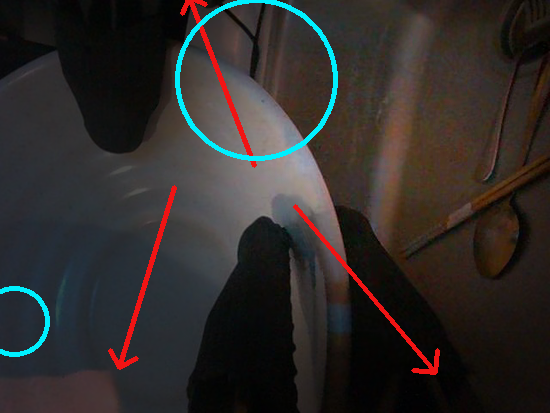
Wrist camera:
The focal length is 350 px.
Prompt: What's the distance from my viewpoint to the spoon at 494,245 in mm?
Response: 310 millimetres

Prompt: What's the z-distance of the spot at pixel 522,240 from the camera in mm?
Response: 291 millimetres

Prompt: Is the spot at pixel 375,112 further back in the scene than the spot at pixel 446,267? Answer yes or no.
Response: Yes

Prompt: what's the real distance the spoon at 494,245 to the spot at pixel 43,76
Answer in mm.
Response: 345 millimetres

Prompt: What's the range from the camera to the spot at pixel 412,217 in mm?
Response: 405 millimetres

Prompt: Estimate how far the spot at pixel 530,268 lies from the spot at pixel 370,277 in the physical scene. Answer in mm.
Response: 289 millimetres

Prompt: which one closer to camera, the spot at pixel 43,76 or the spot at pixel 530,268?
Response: The spot at pixel 43,76

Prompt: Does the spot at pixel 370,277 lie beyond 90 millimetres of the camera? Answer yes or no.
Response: No

